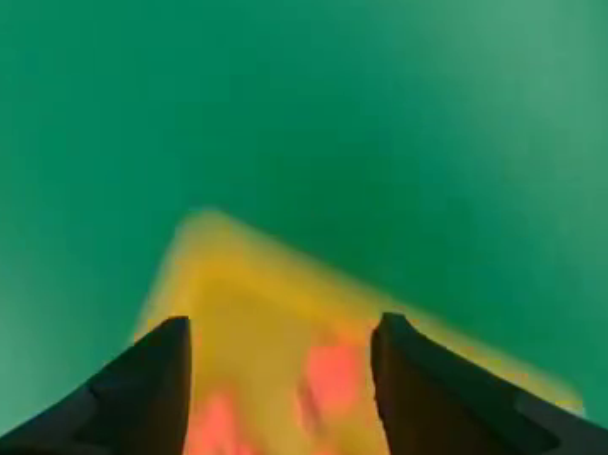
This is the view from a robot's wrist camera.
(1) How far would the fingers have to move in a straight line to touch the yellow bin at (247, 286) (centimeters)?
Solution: roughly 8.9 centimeters
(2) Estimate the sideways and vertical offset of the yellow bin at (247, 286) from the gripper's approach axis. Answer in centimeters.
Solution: left by 0.5 centimeters, down by 2.7 centimeters
